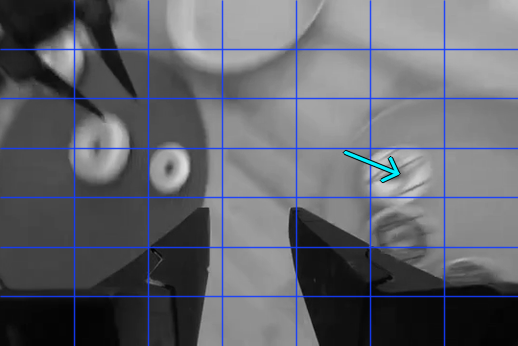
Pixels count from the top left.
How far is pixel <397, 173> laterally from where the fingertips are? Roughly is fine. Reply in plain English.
5 in to the right.
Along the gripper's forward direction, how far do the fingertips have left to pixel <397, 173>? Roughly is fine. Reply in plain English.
Something like 6 in.
